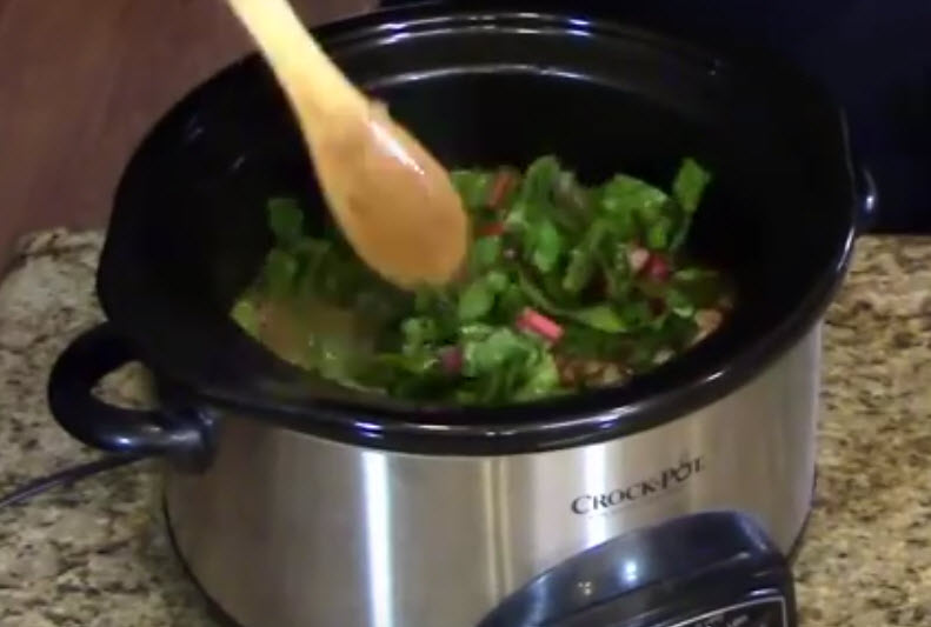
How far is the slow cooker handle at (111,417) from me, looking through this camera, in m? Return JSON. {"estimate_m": 1.188}
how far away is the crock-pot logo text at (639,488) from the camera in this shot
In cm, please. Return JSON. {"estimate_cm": 116.6}
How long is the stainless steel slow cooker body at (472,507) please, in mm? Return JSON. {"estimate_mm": 269}
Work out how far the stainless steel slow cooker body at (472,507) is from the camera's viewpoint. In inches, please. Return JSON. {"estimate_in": 45.6}
